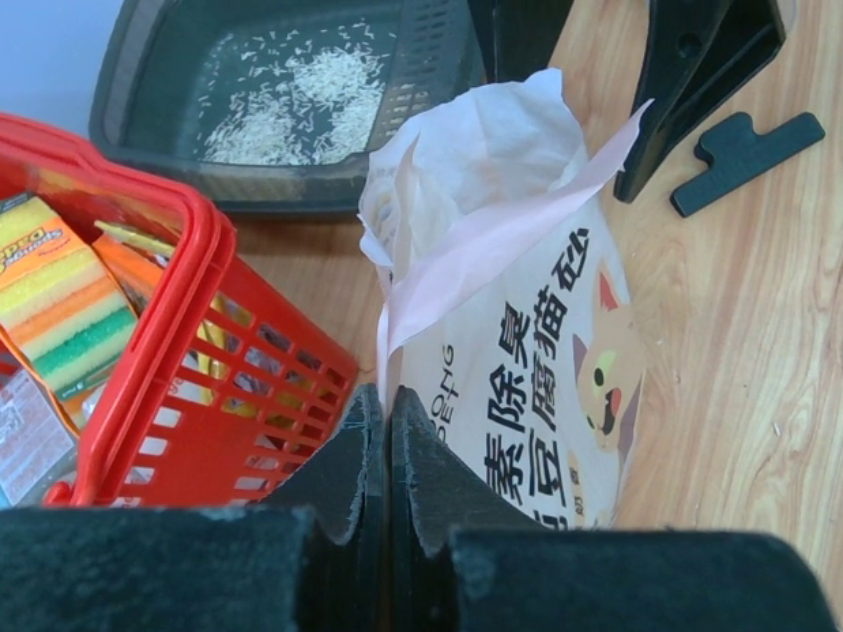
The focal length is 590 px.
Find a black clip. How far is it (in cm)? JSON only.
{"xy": [737, 151], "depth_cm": 39.6}
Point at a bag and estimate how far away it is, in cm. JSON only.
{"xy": [508, 339], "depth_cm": 22.1}
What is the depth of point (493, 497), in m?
0.083
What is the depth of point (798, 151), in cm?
39.0
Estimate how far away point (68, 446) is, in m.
0.431
